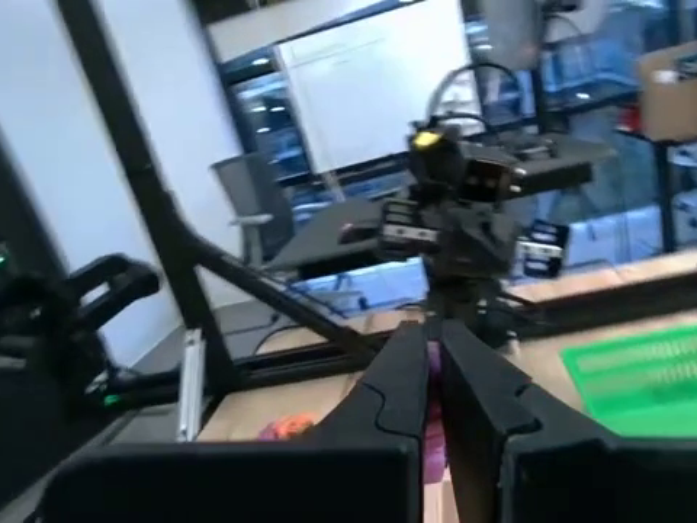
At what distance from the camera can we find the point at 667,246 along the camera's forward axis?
2341 mm

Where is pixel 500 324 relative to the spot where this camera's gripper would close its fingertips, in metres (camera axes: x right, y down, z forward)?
(0.178, 0.064, 0.492)

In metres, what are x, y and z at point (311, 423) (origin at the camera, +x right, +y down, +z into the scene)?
(-0.042, 0.192, 0.562)

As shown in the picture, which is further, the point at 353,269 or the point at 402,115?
the point at 402,115

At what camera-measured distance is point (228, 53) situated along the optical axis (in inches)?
136.54

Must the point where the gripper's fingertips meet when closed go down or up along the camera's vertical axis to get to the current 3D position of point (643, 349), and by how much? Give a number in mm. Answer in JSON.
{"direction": "down", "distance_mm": 71}

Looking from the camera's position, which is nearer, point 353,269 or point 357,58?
point 353,269

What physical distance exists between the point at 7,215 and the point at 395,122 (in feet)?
7.090

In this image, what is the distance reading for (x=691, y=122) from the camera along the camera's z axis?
1.848 m

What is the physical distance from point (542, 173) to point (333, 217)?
26.40 inches

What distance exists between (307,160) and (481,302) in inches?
119.14

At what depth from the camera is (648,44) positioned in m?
2.870

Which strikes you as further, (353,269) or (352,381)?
(353,269)

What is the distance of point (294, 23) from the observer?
3.269 metres

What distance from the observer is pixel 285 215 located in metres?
3.138

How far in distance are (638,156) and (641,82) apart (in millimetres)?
1081

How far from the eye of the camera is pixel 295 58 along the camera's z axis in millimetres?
3152

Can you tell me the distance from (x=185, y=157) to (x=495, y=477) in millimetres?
3582

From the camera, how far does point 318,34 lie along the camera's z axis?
307.4cm

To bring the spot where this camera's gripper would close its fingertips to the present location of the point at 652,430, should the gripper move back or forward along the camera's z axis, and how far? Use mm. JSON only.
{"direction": "forward", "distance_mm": 258}

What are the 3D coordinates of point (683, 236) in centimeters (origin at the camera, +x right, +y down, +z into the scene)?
(204.9, -15.6, 267.9)

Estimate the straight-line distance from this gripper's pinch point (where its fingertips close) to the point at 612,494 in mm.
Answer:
74

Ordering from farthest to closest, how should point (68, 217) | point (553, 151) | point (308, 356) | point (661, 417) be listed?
point (68, 217)
point (553, 151)
point (308, 356)
point (661, 417)

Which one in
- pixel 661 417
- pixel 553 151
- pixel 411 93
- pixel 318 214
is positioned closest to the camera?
pixel 661 417

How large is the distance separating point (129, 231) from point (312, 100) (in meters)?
1.430

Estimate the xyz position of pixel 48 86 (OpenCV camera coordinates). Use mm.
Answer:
(-1569, -921, 2603)

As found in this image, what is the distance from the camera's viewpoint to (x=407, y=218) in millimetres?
437
